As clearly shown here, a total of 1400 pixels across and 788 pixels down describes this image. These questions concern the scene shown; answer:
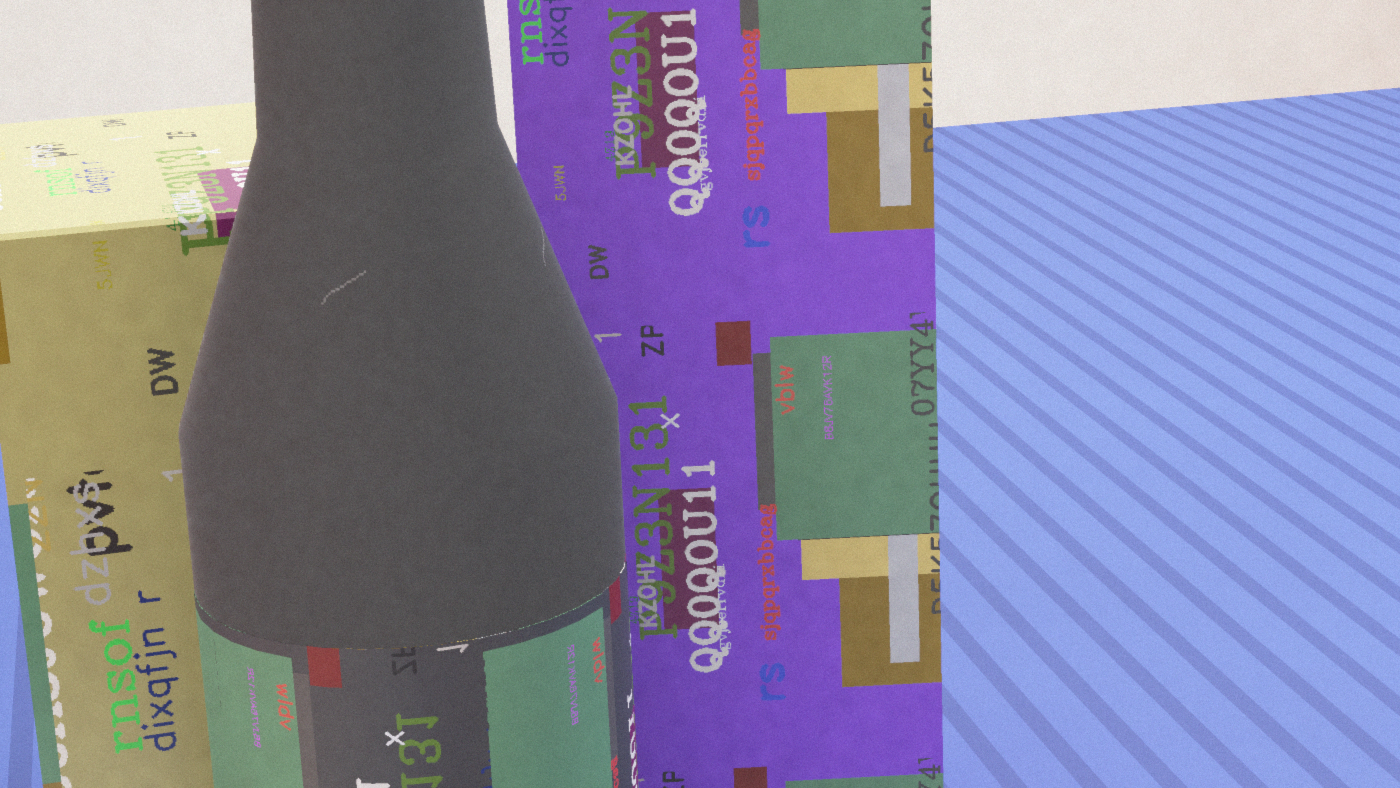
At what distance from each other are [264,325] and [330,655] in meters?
0.044

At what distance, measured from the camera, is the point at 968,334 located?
89.7 centimetres

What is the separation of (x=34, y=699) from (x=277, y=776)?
63 millimetres

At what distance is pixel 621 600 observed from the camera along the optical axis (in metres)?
0.361

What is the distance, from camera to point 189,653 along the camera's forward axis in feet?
1.305

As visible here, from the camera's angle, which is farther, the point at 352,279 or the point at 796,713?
the point at 796,713

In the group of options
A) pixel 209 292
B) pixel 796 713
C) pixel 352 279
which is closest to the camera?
pixel 352 279

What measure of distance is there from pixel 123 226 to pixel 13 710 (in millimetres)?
270

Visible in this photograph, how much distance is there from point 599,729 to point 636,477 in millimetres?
60

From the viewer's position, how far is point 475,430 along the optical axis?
334mm

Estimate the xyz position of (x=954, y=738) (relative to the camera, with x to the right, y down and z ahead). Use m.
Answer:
(0.056, 0.076, 0.580)

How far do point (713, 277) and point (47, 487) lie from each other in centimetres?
10.4

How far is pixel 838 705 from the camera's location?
41.9 cm

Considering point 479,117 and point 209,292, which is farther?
point 209,292

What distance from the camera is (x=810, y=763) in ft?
1.385

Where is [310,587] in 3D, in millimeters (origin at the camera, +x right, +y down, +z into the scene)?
(-50, 25, 337)

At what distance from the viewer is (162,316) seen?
383 mm

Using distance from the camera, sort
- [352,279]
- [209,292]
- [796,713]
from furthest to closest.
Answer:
[796,713], [209,292], [352,279]

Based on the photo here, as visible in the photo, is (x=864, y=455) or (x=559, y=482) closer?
(x=559, y=482)

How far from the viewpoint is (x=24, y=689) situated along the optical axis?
2.063 ft

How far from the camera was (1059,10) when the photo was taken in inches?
115.29

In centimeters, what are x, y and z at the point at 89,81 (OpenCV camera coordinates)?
(-64.9, -33.2, 278.2)
